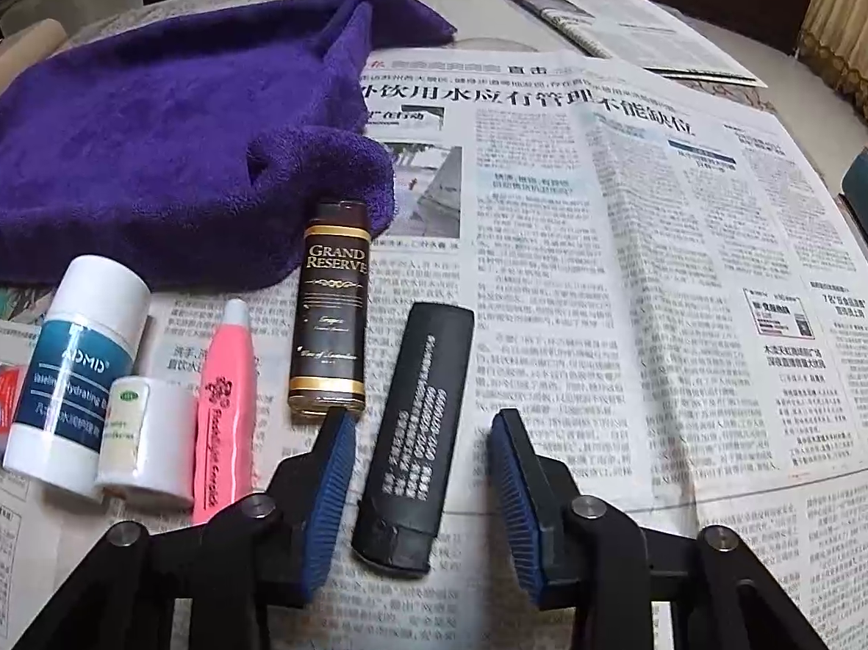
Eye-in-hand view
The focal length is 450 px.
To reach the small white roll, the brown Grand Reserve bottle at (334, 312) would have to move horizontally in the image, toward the left.
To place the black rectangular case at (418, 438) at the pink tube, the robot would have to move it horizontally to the left in the image.
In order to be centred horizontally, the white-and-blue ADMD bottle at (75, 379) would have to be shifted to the right.
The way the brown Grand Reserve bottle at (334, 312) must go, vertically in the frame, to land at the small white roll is down.
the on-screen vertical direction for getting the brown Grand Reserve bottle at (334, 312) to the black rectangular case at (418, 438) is down
